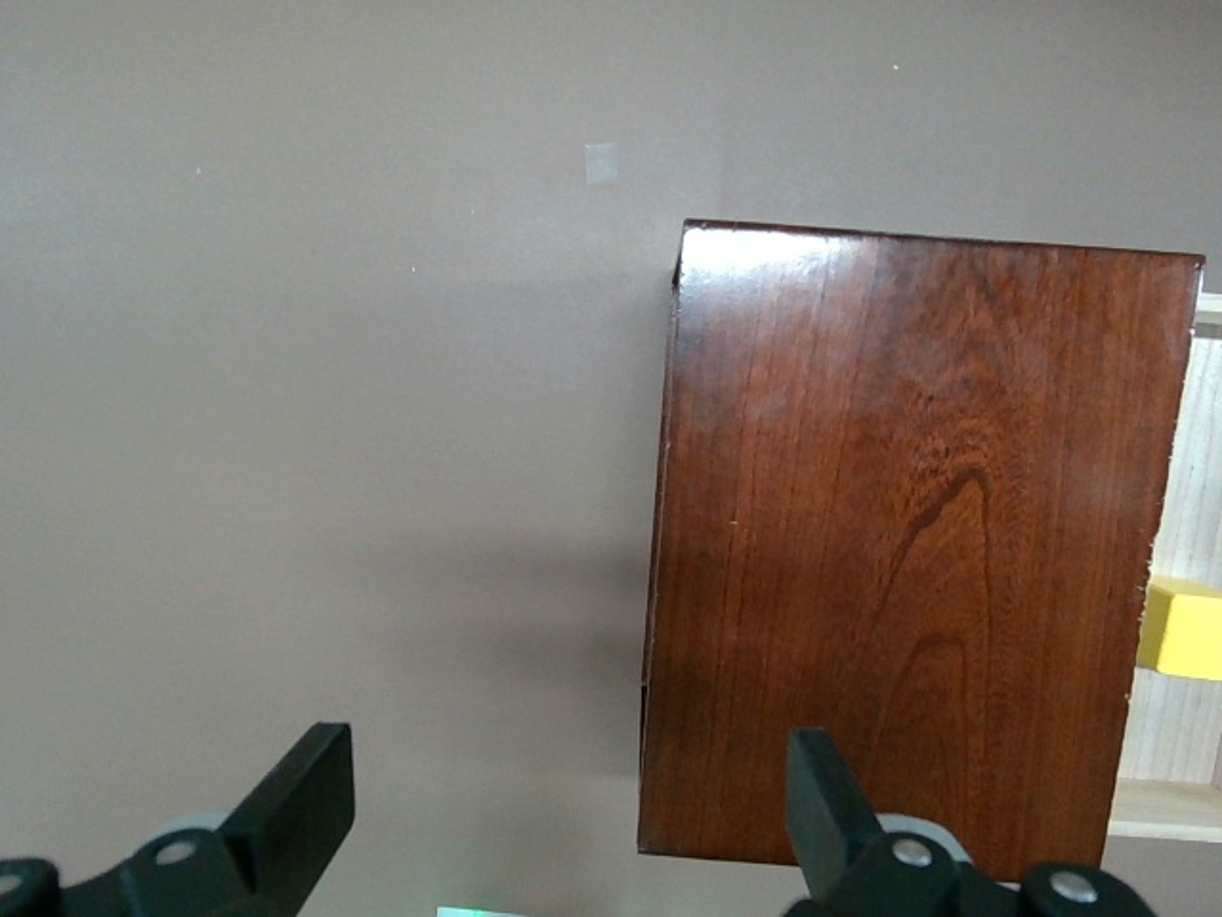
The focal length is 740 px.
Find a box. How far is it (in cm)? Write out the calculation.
Pixel: (898, 537)
Edge pixels: (653, 534), (1147, 572)
Apparent size = √((1147 - 653)² + (572 - 534)²) = 495 px
Actual size ≈ 25.6 cm
Depth = focal length · actual size / apparent size = 740 · 25.6 / 495 = 38.3 cm
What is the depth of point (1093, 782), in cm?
39.6
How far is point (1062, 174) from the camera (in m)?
0.55
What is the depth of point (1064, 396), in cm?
36.9
